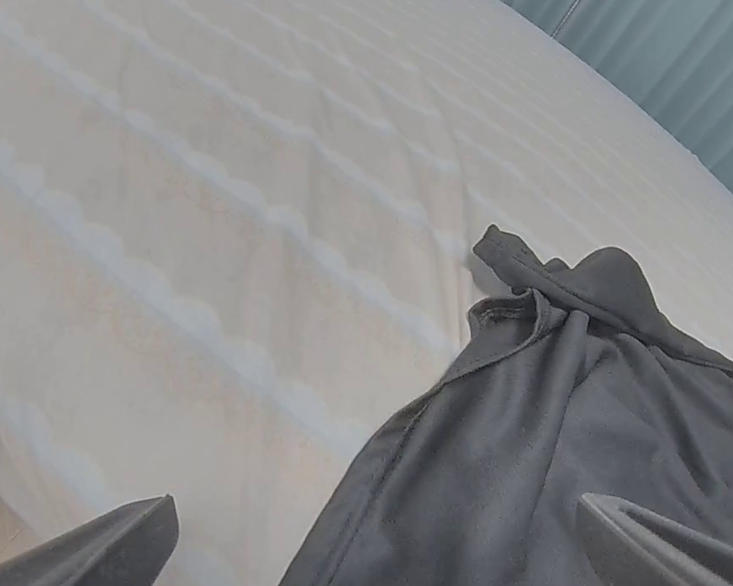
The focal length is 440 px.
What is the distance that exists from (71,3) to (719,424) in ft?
2.075

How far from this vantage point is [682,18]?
1103 millimetres

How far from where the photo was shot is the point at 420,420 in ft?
0.609

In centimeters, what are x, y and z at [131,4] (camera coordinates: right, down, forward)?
(-20.1, -24.5, 30.4)

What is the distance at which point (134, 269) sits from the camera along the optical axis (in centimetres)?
17.8

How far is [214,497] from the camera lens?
145mm

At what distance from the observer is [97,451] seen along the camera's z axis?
13.9cm

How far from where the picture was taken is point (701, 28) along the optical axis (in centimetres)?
108.8

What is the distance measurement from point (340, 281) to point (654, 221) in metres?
0.482

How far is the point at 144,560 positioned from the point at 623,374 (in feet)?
0.958

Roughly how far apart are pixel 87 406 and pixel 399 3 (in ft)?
2.332

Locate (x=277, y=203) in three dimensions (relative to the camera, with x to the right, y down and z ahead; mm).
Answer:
(-49, -49, 234)

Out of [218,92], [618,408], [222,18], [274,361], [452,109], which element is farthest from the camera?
[452,109]

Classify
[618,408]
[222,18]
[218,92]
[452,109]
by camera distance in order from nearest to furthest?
[618,408], [218,92], [222,18], [452,109]

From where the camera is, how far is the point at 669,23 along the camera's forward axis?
44.77 inches

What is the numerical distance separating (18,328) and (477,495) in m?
0.197

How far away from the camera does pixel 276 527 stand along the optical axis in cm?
14.6

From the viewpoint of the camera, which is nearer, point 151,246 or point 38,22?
point 151,246

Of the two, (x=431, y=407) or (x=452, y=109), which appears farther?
(x=452, y=109)

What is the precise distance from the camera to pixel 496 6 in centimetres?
104.1

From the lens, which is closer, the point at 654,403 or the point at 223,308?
the point at 223,308

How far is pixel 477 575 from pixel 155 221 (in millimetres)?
208

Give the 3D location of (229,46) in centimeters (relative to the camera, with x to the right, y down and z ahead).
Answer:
(-11.3, -20.0, 31.9)
